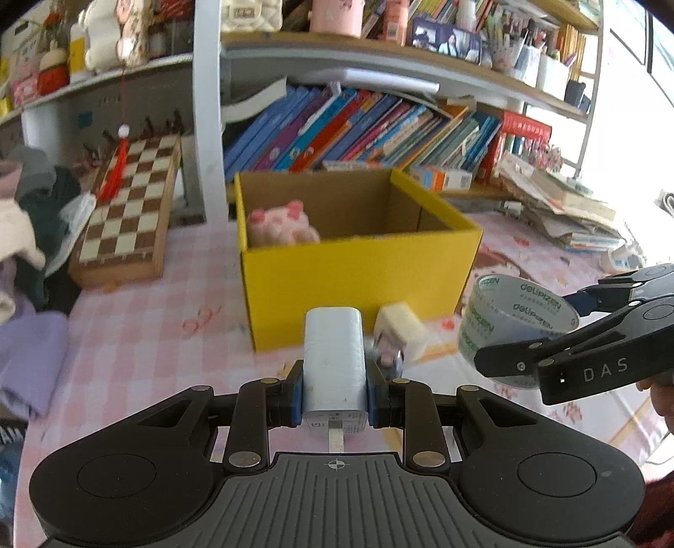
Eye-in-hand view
Give a pixel on a chessboard, and its distance along the optical axis in centimetres.
(126, 210), 37.1 cm
Tell me the distance from the viewpoint to the open yellow cardboard box seen at (354, 274). I need it in centimetres. Just the number.
27.6
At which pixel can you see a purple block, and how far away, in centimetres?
no purple block visible
Give a pixel on a white charger block, and its distance along the optical axis in centimetres.
(334, 358), 12.3 cm
